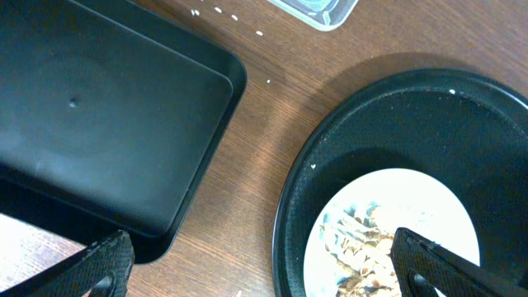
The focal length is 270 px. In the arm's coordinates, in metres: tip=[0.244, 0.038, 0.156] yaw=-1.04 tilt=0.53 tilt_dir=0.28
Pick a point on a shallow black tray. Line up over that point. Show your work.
Shallow black tray: at (406, 124)
Where the gripper would land: (238, 193)
Gap right in the picture ~ 0.179 m
Gap up in the picture ~ 0.072 m
Picture right, in the arm's axes = (cos(yaw), sin(yaw)) = (cos(-1.04), sin(-1.04)) = (0.506, -0.862)
Picture up, in the arm's axes = (-sin(yaw), cos(yaw)) = (0.862, 0.506)
Move = gap right * picture right + gap up * picture up = 0.179 * (0.506, -0.862) + 0.072 * (0.862, 0.506) = (0.153, -0.118) m
New position = tip + move = (0.244, 0.038) + (0.153, -0.118) = (0.397, -0.080) m
Distance to move = sqrt(0.153**2 + (-0.118)**2) = 0.193 m
Lined up before the move (within 0.02 m)? 0.193 >= 0.02, so no
